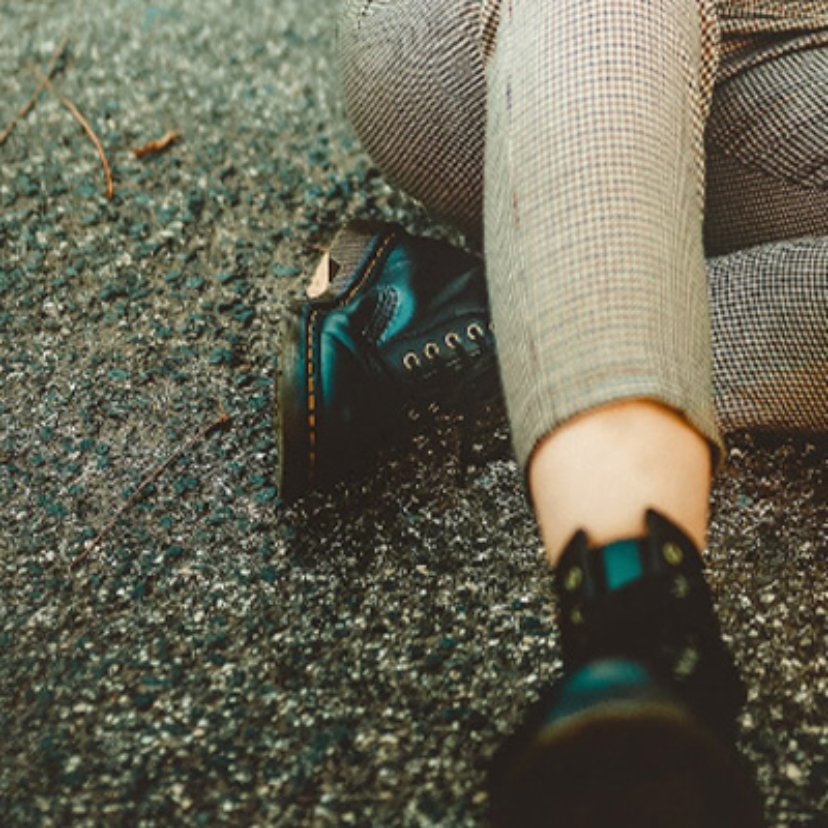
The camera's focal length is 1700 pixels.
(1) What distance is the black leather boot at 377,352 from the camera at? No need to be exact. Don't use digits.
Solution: one hundred eleven centimetres
